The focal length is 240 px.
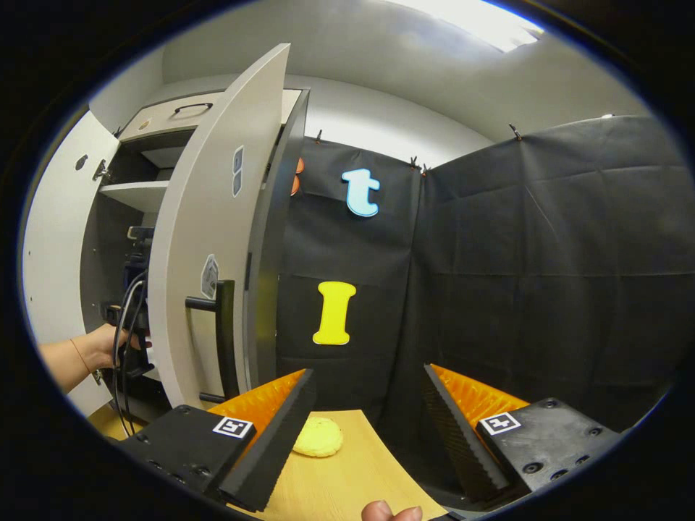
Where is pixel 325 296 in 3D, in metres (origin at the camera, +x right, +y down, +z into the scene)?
(-0.102, 0.185, 1.045)

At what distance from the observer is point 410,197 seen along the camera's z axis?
1.218 m

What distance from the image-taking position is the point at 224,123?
0.489 feet

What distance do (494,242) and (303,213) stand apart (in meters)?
0.819

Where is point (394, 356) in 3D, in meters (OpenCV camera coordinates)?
(0.240, 0.575, 1.113)

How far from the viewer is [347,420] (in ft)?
2.403

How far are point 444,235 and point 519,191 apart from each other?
42.0 centimetres

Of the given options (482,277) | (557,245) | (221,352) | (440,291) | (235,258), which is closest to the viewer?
(221,352)

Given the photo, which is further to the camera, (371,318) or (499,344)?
(371,318)

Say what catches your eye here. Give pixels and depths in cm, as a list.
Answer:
- coaster (317, 437): 46.1 cm

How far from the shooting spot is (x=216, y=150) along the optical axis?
6.17 inches

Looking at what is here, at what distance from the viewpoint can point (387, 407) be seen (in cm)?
106.0

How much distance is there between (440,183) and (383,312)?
2.698ft

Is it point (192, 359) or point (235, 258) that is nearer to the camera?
point (192, 359)

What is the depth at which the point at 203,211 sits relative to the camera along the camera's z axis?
6.52 inches

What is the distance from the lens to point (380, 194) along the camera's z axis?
1163mm

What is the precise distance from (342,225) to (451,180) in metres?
0.605

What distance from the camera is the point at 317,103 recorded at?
4.092ft
